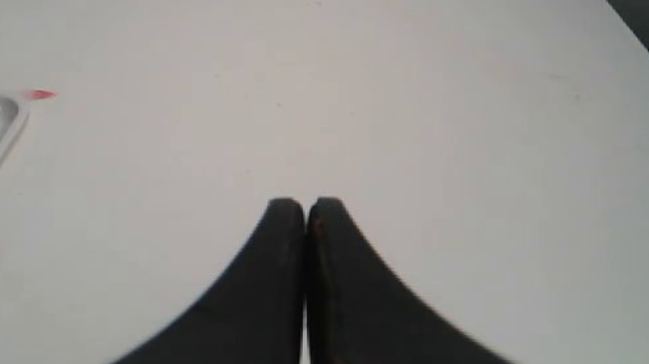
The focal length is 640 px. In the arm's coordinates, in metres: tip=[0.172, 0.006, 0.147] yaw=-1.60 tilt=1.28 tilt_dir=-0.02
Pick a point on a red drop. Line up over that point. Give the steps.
Red drop: at (38, 94)
Going straight down, the gripper lands: below the image
Gap right in the image ≈ -0.186 m
Gap up in the image ≈ 0.305 m
Image right, in the arm's axes = (cos(yaw), sin(yaw)) = (cos(-1.60), sin(-1.60)) = (-0.029, -1.000)
Image up, in the arm's axes = (-sin(yaw), cos(yaw)) = (1.000, -0.029)
Move = gap right × image right + gap up × image up = -0.186 × (-0.029, -1.000) + 0.305 × (1.000, -0.029) = (0.310, 0.177) m
New position = tip + move = (0.172, 0.006) + (0.310, 0.177) = (0.482, 0.183) m
Length of the move = √(0.310² + 0.177²) = 0.357 m
Lined up to begin with (within 0.02 m)? 0.357 ≥ 0.02, so no
